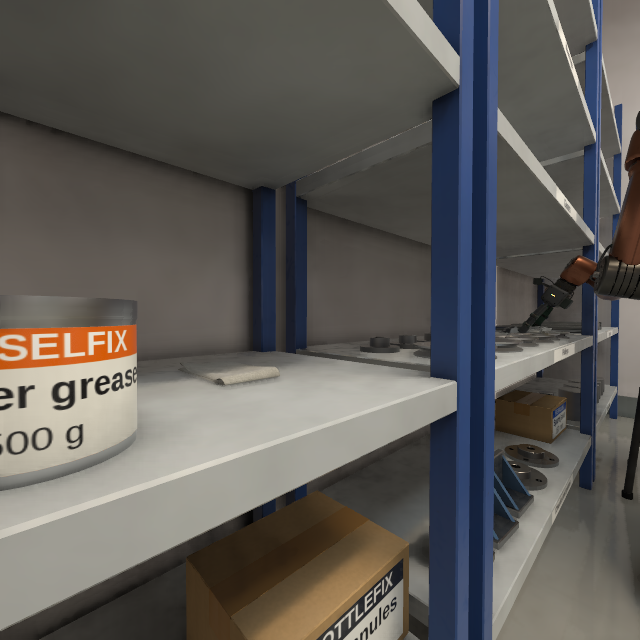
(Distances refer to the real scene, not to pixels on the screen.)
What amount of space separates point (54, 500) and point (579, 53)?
1853mm

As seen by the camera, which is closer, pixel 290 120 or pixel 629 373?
pixel 290 120

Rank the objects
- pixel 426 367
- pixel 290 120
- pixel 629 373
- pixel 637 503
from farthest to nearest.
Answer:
pixel 629 373 > pixel 637 503 > pixel 426 367 > pixel 290 120

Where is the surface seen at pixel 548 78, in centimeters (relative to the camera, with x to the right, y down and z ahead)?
(59.0, -62.4, 84.1)

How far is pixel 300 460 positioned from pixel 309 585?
0.27 metres

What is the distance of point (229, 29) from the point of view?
28.7 cm

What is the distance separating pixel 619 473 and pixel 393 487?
3.743 feet

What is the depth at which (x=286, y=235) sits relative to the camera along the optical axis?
71.6 cm

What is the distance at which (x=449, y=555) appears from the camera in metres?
0.37

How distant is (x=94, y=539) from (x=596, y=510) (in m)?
1.46

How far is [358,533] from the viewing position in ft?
1.51

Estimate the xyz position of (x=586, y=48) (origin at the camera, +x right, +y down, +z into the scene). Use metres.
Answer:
(0.958, -0.976, 1.171)

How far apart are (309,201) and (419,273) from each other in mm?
587

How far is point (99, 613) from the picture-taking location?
0.47 meters

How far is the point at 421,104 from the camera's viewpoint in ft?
1.27

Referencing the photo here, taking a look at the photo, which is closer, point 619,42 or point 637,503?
point 637,503

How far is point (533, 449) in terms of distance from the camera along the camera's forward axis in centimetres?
99.6

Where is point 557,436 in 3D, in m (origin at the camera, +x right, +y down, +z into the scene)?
(0.840, 0.412, 1.152)

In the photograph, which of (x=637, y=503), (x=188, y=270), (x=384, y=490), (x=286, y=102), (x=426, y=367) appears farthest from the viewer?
(x=637, y=503)

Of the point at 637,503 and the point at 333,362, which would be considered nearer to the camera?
the point at 333,362

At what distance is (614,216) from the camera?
1.98 metres

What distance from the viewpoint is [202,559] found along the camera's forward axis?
41.1 cm

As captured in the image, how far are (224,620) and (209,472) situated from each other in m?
0.30
